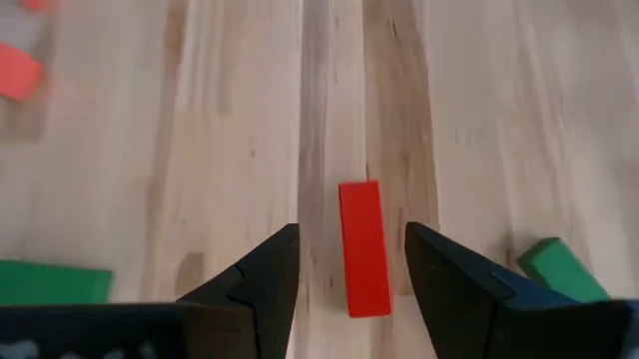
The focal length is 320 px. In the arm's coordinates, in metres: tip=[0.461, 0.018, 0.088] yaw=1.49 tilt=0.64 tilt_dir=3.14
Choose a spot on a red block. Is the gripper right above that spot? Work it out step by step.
Red block: at (360, 204)
Spot straight below the gripper: (350, 251)
Offset right in the image ≈ 0.007 m
Offset up in the image ≈ 0.027 m
Image right, in the arm's axes = (cos(yaw), sin(yaw)) = (cos(1.49), sin(1.49)) = (0.081, 0.997)
Image up, in the arm's axes = (-sin(yaw), cos(yaw)) = (-0.997, 0.081)
Move = offset right * image right + offset up * image up = 0.007 * (0.081, 0.997) + 0.027 * (-0.997, 0.081) = (-0.026, 0.009) m
Target = tip + move = (0.461, 0.018) + (-0.026, 0.009) = (0.435, 0.027) m
Distance to move = sqrt((-0.026)^2 + 0.009^2) = 0.028 m
Lined up (within 0.02 m)? 0.028 >= 0.02, so no
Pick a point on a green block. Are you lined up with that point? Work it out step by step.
Green block: at (36, 283)
Spot straight below the gripper: (350, 251)
Offset right in the image ≈ -0.187 m
Offset up in the image ≈ -0.018 m
Image right, in the arm's axes = (cos(yaw), sin(yaw)) = (cos(1.49), sin(1.49)) = (0.081, 0.997)
Image up, in the arm's axes = (-sin(yaw), cos(yaw)) = (-0.997, 0.081)
Move = offset right * image right + offset up * image up = -0.187 * (0.081, 0.997) + (-0.018) * (-0.997, 0.081) = (0.003, -0.188) m
Target = tip + move = (0.461, 0.018) + (0.003, -0.188) = (0.464, -0.170) m
Distance to move = sqrt(0.003^2 + (-0.188)^2) = 0.188 m
Lined up (within 0.02 m)? 0.188 >= 0.02, so no
